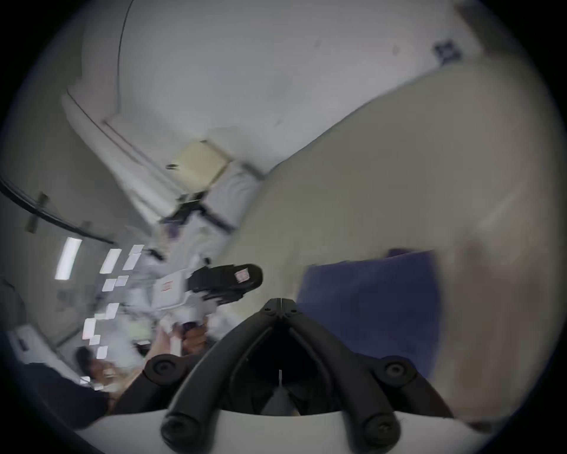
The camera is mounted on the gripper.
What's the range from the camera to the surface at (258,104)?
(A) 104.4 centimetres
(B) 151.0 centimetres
A
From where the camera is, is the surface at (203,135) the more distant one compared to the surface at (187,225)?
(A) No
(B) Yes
B
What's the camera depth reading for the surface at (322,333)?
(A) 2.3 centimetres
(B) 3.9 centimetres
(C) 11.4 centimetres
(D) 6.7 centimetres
D
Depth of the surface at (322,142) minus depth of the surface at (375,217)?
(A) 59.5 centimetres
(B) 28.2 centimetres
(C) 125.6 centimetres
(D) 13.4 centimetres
A
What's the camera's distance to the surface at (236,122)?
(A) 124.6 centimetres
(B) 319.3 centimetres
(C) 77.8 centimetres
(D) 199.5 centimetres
A
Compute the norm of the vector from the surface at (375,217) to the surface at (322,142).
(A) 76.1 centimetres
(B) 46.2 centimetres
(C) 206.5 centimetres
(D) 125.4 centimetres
A
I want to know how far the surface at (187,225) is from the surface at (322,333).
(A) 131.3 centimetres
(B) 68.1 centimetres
A
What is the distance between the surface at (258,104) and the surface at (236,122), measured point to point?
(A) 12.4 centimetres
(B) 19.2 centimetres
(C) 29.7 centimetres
C
